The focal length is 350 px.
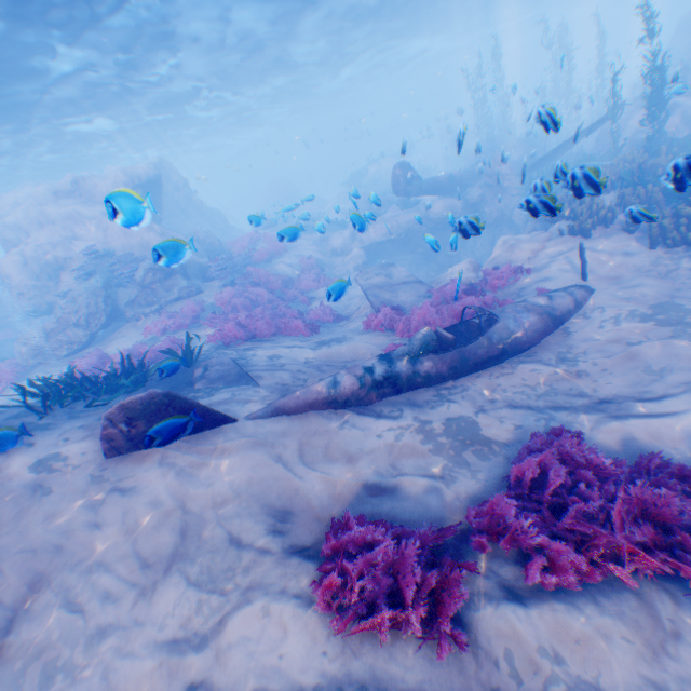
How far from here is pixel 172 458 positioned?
519 cm

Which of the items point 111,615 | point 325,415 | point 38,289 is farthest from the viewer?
point 38,289

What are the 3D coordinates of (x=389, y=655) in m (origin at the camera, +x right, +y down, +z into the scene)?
(0.40, 2.84, 3.16)

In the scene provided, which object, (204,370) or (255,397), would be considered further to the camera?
(204,370)

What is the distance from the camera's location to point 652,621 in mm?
3184

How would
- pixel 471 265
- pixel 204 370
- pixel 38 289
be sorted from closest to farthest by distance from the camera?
pixel 204 370 < pixel 471 265 < pixel 38 289

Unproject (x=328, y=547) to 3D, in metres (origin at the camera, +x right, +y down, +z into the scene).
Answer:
(-0.19, 2.27, 3.88)

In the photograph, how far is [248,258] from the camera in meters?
18.9

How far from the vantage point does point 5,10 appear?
38.2 ft

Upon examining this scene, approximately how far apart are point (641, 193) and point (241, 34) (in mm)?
22171

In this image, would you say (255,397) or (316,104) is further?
(316,104)

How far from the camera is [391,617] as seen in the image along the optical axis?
3160 millimetres

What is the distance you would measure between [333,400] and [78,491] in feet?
12.9

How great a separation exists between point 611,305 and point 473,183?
598 inches

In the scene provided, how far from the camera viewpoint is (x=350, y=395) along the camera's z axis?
640cm

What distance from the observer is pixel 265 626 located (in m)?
3.39

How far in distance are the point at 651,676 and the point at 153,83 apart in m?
30.5

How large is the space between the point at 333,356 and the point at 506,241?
7.43 meters

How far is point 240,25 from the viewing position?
1884 cm

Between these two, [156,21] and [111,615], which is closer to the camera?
[111,615]

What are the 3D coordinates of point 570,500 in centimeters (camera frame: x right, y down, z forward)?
(253, 174, 388)

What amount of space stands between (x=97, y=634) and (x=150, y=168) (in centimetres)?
2400

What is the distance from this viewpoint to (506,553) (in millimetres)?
3621
